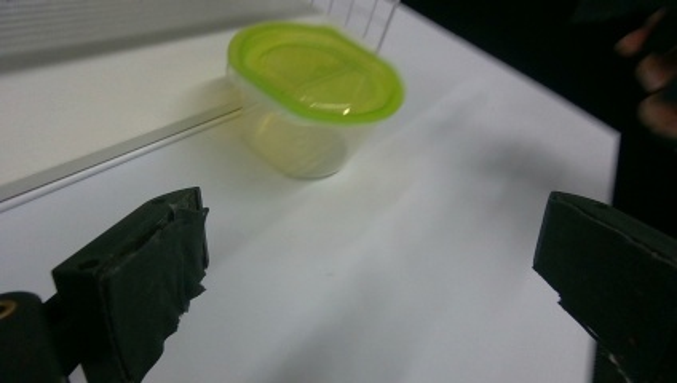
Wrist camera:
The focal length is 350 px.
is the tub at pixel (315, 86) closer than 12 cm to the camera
No
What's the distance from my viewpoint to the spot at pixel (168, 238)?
7.0 cm
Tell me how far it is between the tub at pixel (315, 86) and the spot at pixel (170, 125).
9.0 cm
